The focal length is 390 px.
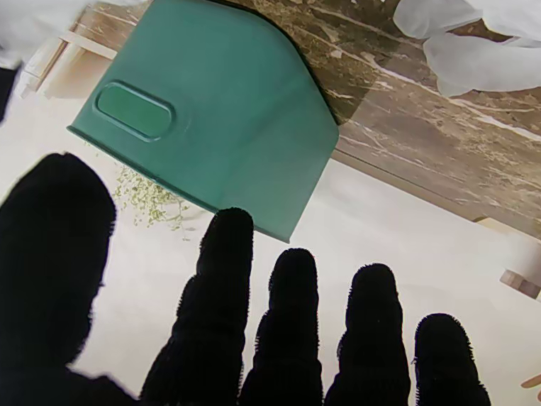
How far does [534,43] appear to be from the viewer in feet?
0.571

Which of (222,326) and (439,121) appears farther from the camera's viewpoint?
(439,121)

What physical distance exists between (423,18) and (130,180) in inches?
26.56

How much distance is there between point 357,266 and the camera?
0.600 m

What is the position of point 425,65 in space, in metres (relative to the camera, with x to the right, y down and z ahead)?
(0.096, -0.085, 0.249)

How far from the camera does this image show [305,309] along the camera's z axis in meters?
0.120

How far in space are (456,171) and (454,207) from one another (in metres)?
0.172

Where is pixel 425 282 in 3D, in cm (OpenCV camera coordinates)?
(22.3, 11.5, 56.4)

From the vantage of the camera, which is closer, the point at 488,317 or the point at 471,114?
the point at 471,114

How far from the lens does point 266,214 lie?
380mm

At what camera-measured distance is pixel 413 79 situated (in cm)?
27.1

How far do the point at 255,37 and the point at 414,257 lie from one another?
418mm

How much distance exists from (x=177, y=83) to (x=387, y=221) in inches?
16.53

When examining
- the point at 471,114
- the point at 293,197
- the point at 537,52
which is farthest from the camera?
the point at 293,197

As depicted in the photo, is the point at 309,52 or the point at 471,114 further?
the point at 309,52

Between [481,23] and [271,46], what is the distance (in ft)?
0.484

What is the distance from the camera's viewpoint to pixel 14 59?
0.578 feet

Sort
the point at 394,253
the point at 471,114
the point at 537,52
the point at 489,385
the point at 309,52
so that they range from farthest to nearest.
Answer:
the point at 394,253, the point at 489,385, the point at 309,52, the point at 471,114, the point at 537,52

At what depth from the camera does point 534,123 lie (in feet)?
0.802

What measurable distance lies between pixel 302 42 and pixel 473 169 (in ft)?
0.645

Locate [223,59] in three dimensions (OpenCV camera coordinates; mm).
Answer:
(-34, -104, 284)

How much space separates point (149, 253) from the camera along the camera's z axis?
72.6 cm

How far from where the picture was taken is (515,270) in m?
0.532
